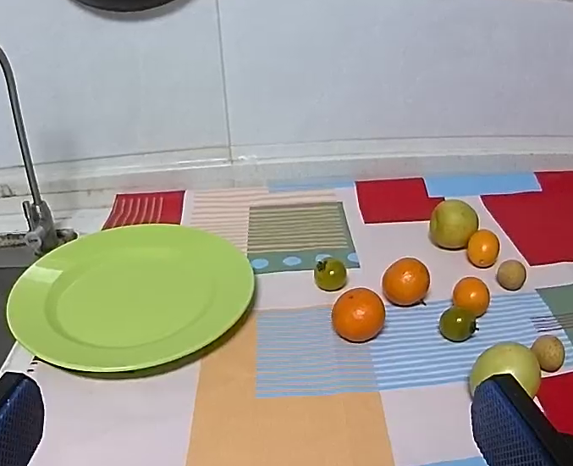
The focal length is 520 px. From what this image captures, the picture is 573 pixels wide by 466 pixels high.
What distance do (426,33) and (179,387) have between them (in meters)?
0.478

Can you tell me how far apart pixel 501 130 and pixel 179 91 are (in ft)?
1.360

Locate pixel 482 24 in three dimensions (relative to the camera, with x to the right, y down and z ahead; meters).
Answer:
(0.242, -0.253, 0.568)

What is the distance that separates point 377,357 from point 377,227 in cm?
20.9

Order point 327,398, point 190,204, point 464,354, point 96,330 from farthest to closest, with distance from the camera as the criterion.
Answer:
point 190,204, point 96,330, point 464,354, point 327,398

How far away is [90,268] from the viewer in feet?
1.619

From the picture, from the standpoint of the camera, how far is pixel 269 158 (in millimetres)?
639

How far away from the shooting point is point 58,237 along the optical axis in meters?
0.596

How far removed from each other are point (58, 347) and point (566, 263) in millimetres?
481

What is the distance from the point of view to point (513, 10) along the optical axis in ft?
1.833

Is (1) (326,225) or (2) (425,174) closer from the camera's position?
(1) (326,225)

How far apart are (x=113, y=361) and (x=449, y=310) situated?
0.259m

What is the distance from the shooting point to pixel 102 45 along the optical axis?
1.849ft

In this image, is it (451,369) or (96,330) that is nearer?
(451,369)

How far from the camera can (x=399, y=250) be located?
0.520m

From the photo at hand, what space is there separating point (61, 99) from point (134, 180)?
0.142 m

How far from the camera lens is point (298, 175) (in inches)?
25.12

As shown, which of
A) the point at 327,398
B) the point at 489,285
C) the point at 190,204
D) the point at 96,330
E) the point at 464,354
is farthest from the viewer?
the point at 190,204

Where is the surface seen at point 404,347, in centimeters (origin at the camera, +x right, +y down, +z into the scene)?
(9.3, 8.9, 39.2)

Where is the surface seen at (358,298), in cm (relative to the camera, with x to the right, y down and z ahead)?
(5.5, 5.0, 39.6)

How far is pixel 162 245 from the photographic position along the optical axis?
51.9 cm

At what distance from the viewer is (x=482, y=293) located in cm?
40.9

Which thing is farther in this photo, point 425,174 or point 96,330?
point 425,174
